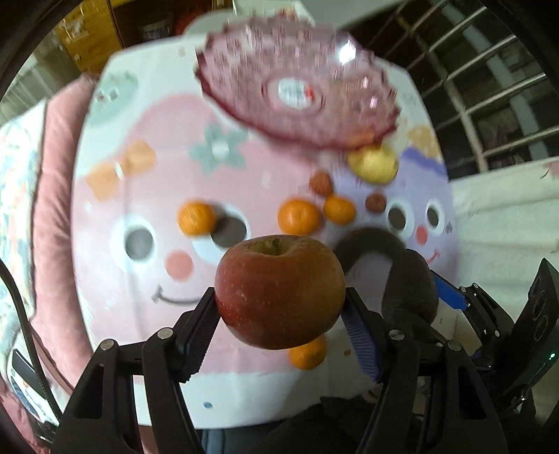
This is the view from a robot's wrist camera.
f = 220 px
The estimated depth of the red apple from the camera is 8 centimetres.
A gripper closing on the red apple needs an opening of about 6 centimetres.
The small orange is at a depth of 22 centimetres.
